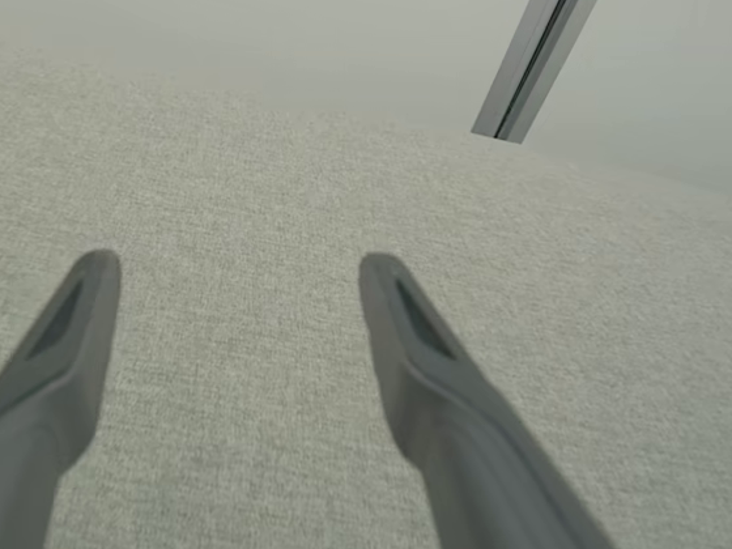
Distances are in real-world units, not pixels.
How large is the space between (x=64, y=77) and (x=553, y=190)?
0.980 ft

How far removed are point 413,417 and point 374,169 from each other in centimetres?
28.0

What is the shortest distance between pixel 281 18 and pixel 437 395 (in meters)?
0.673

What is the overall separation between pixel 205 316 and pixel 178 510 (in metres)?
0.072

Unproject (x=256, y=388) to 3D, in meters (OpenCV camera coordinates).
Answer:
(-0.035, 0.037, 0.208)

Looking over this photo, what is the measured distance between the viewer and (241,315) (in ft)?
0.755

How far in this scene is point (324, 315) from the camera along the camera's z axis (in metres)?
0.244

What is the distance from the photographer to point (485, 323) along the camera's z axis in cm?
26.8

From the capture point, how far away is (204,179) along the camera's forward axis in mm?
293

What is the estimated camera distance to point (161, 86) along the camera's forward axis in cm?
37.6

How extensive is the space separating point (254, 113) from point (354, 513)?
0.258 metres

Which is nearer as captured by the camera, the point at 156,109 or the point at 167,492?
the point at 167,492

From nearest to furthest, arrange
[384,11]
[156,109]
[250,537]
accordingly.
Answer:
[250,537] < [156,109] < [384,11]

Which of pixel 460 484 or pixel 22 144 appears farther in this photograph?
pixel 22 144

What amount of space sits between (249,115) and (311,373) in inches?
8.04

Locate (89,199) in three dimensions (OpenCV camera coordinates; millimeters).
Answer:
(-116, -32, 256)

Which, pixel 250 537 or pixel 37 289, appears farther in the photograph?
pixel 37 289

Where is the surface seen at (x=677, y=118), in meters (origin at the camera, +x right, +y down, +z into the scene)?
(0.356, -0.182, 0.787)

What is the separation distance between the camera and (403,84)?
0.736 meters

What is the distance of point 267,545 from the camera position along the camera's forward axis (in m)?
0.172

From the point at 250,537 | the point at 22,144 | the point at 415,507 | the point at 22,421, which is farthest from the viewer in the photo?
the point at 22,144

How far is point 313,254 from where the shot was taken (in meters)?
0.270

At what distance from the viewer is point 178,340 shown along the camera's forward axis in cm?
21.1
